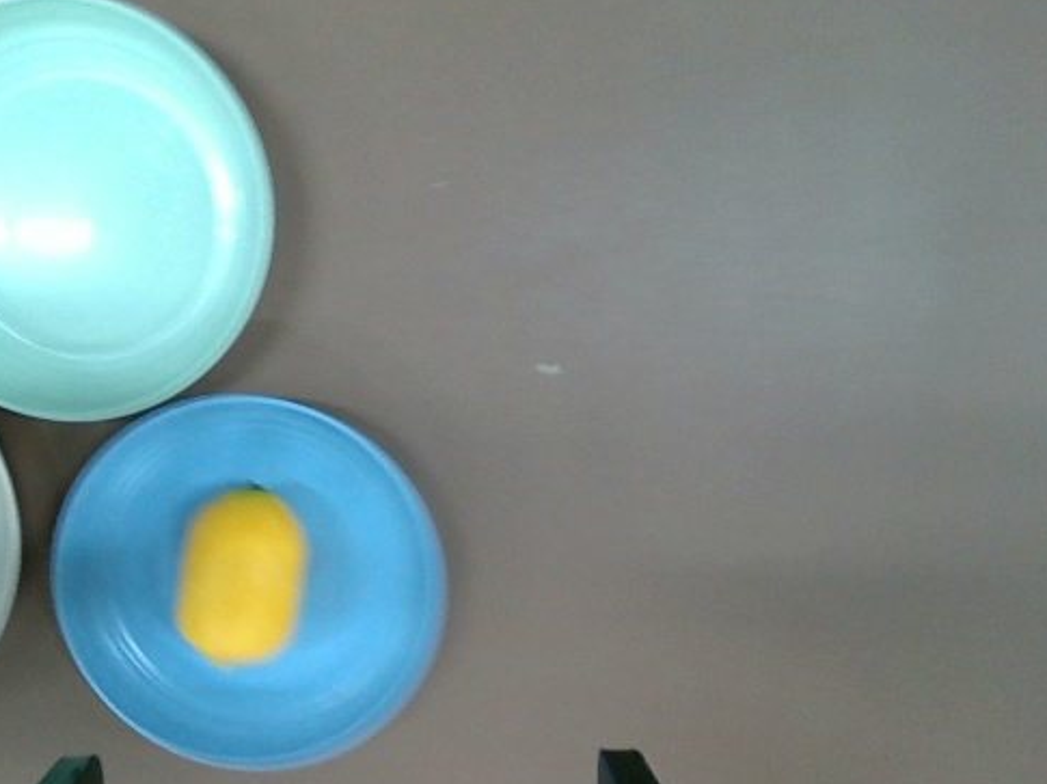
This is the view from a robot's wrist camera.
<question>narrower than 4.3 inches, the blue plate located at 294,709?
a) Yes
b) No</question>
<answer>b) No</answer>
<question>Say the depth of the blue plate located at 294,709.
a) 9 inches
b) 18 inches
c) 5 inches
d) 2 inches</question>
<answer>b) 18 inches</answer>
